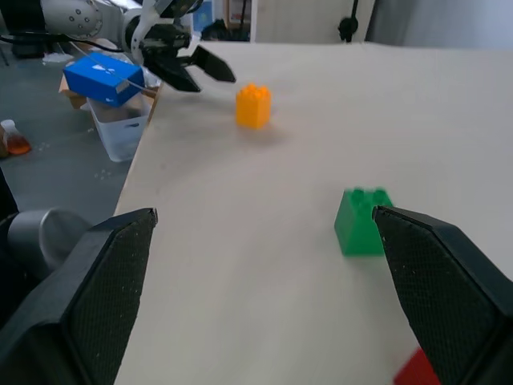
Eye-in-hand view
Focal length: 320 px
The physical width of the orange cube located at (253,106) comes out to 3.9 cm.
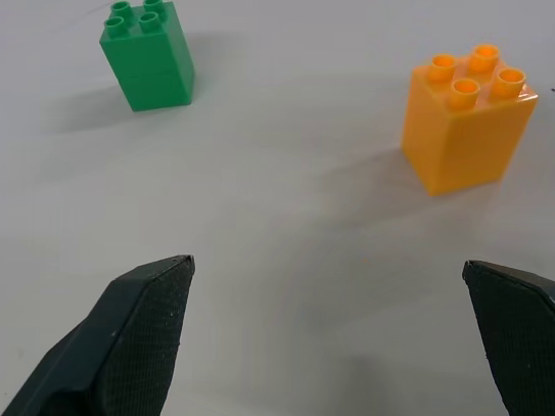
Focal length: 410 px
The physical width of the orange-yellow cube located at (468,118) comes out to 5.3 cm.
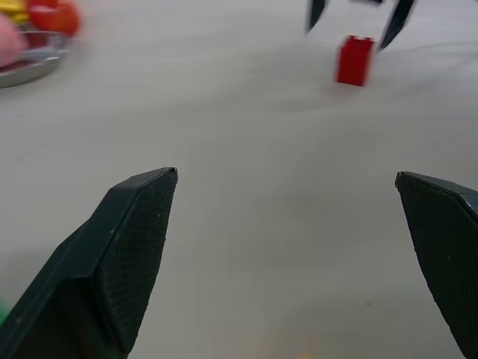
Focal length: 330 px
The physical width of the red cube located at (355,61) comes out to 3.1 cm.
